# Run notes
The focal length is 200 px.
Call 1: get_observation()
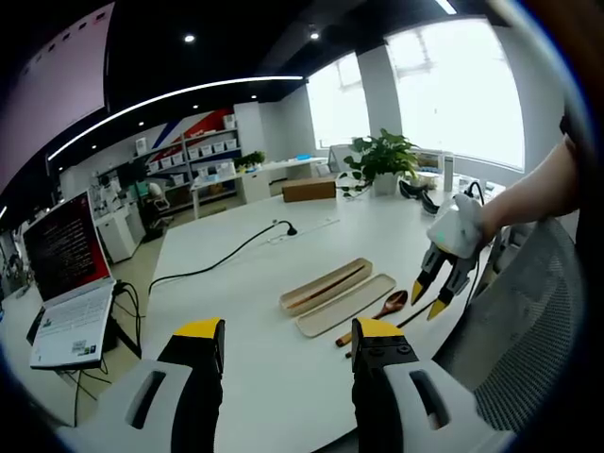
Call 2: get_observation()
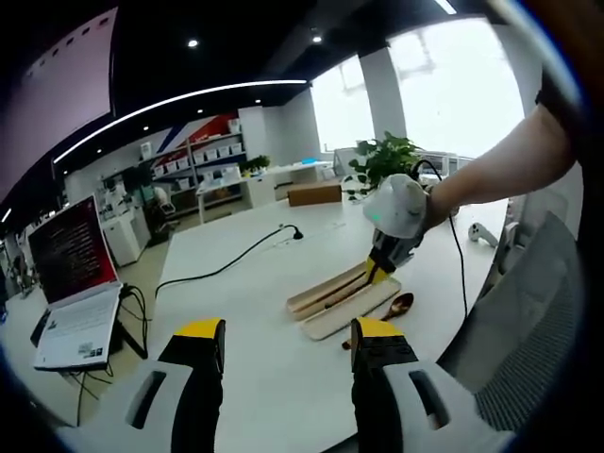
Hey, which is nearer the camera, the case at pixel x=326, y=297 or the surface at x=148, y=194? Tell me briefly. The case at pixel x=326, y=297, by the look of it.
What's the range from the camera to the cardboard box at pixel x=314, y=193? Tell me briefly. About 110.3cm from the camera.
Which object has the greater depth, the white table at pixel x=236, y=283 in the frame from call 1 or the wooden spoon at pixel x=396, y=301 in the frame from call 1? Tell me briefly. The more distant is the white table.
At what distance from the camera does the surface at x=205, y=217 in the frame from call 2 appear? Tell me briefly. That's 418.4cm.
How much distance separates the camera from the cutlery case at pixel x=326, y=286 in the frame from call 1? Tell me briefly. About 43.4cm from the camera.
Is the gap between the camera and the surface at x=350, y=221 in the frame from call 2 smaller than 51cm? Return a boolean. False
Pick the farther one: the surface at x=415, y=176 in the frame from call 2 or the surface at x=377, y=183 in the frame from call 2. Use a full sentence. I'd go with the surface at x=377, y=183 in the frame from call 2.
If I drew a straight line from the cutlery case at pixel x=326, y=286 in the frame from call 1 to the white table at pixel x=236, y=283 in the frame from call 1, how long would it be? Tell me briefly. Roughly 23.8cm.
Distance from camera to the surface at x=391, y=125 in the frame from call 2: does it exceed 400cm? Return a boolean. False
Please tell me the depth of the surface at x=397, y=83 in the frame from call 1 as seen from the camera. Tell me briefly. 213.5cm or so.
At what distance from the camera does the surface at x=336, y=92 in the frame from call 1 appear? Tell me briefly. Depth: 343.5cm.
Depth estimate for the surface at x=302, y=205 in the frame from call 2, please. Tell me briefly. Close to 113.3cm.
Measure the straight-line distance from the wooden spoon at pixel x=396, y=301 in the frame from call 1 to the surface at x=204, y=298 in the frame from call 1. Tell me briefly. 45.4cm
